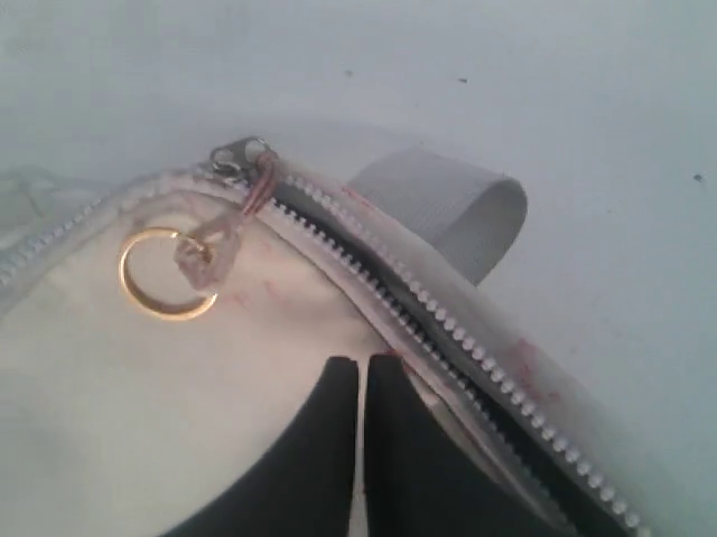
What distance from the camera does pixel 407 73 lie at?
26.9 centimetres

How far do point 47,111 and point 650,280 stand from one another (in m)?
0.285

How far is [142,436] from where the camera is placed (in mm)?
211

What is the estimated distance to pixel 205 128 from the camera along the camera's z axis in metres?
0.257

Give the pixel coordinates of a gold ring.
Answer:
(166,274)

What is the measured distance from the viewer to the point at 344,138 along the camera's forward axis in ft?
0.849

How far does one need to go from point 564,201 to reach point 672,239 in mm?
52

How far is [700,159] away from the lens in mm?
265

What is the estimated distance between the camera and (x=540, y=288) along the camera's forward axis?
0.248 metres

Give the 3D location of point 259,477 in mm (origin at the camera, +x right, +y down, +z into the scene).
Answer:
(-13, 30, 72)

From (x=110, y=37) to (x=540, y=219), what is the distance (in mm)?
221

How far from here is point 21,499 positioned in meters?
0.213

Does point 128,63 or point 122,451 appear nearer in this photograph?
point 122,451

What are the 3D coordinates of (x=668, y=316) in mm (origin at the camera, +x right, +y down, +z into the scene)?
(138, 32, 247)

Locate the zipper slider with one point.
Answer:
(230, 160)

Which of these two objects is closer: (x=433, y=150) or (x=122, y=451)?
(x=122, y=451)

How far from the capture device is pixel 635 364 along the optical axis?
24.2 cm

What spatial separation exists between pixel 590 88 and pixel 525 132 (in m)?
0.041
